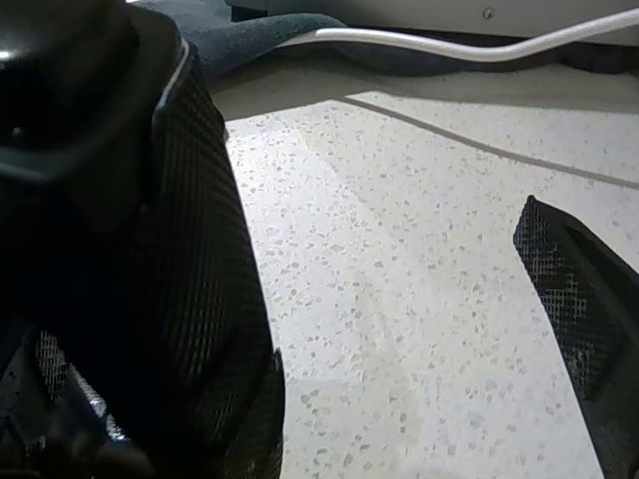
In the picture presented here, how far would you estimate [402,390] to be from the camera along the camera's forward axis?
0.241 metres

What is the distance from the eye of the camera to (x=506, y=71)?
44.5cm

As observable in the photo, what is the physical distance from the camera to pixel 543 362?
26.2cm

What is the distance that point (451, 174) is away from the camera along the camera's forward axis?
346 mm

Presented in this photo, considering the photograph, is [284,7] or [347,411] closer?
[347,411]

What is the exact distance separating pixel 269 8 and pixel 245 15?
0.019 meters

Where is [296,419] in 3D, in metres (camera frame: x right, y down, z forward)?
(-0.010, 0.073, 0.224)

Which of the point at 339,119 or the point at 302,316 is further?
the point at 339,119

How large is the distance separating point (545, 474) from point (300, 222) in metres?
0.157

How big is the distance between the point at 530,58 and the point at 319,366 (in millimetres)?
330

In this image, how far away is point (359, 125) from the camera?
1.196 feet

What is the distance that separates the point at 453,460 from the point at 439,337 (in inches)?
2.29

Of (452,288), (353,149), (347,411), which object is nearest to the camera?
(347,411)

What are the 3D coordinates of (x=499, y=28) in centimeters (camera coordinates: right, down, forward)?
(13.4, -15.8, 42.7)

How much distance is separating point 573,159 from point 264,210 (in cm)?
21.5

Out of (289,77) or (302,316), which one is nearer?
(302,316)

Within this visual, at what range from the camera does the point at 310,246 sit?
0.284 metres

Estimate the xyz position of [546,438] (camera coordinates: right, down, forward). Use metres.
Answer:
(0.092, 0.082, 0.236)

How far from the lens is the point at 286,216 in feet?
0.966

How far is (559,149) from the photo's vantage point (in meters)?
0.383

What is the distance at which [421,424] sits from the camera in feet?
0.761

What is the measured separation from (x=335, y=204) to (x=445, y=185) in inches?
2.89

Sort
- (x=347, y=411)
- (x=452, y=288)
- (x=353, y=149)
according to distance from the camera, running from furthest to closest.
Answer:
(x=353, y=149) > (x=452, y=288) > (x=347, y=411)
